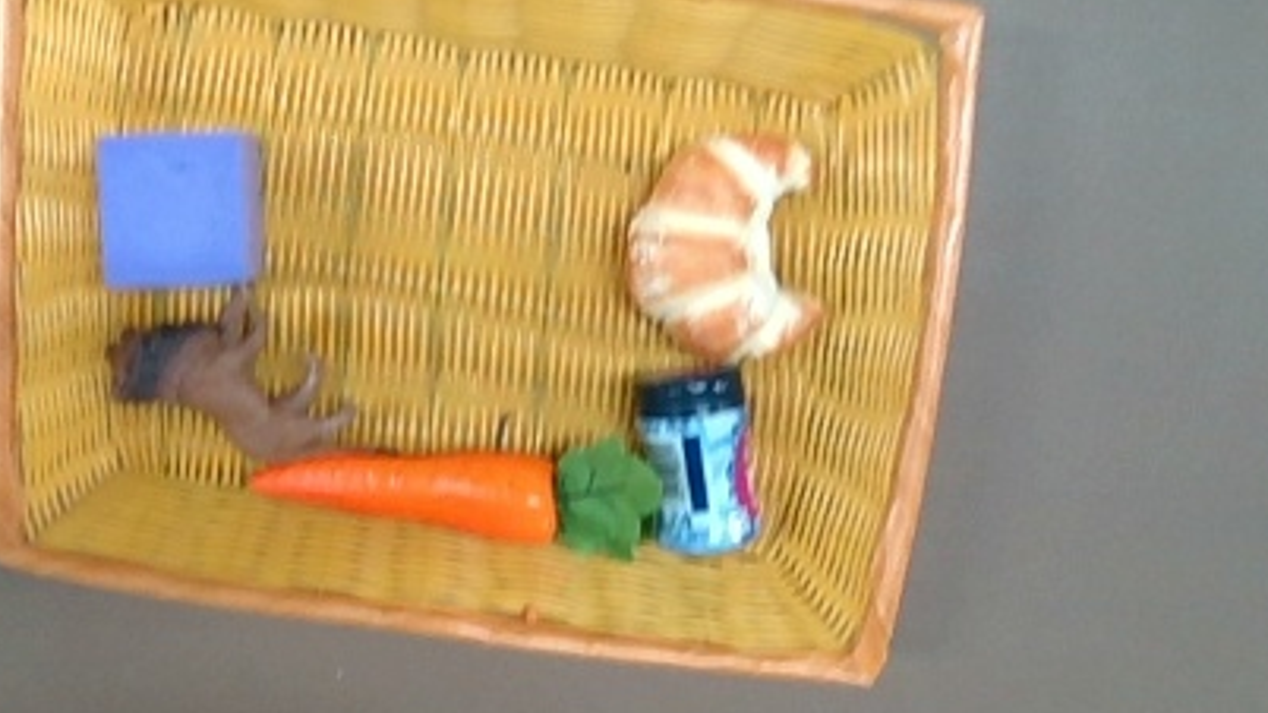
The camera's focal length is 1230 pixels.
> If the gripper were directly over the orange carrot at pixel (490, 493) but should be over the blue-purple foam block at pixel (181, 194), which way should it shift to correct the error, left or right?
A. right B. left
B
> Is it a mistake to try to cover the blue-purple foam block at pixel (181, 194) with a cloth cut exactly to the outline of the yellow wicker basket at pixel (468, 105)?
A. no B. yes
A
> To set a cup down as far from the blue-purple foam block at pixel (181, 194) as possible, which side of the image should it go on, right or left?
A. right B. left
A
